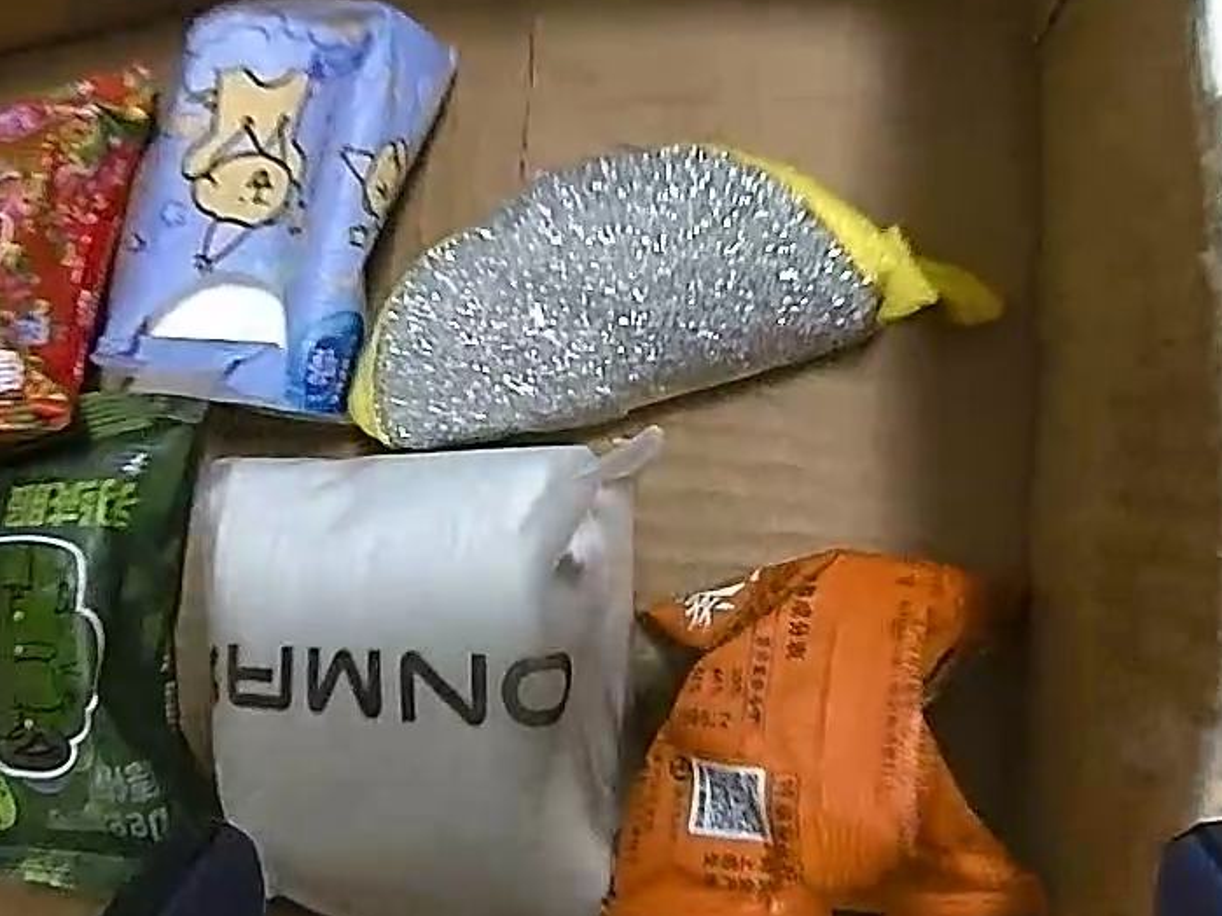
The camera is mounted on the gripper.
Prompt: Judging by the photo, is the orange packet at pixel <812, 750> more to the left or more to the right than the green packet at pixel <69, 645>?
(a) right
(b) left
Response: a

Prompt: Is a finger opening of 0.85 inches too small for the silver scrubber?
(a) No
(b) Yes
Response: b

Prompt: If the robot picked up the silver scrubber, which horizontal direction would it need to carry it to reach the green packet at pixel <69, 645>?
(a) left
(b) right
Response: a

Prompt: On the screen, to get to the green packet at pixel <69, 645>, which vertical direction does the silver scrubber need to take?
(a) up
(b) down
Response: b

Prompt: Assuming the red flowered packet at pixel <7, 278> stays put, should the white pack at pixel <401, 698> be carried down or up in the picture to reach it?
(a) down
(b) up
Response: b

Prompt: Picture-wise, does getting the blue tissue pack at pixel <270, 191> to the orange packet at pixel <812, 750> require moving it down or up?
(a) down
(b) up
Response: a

Prompt: From the camera's view, compared with the white pack at pixel <401, 698>, is the red flowered packet at pixel <7, 278> right or left?
(a) left
(b) right
Response: a

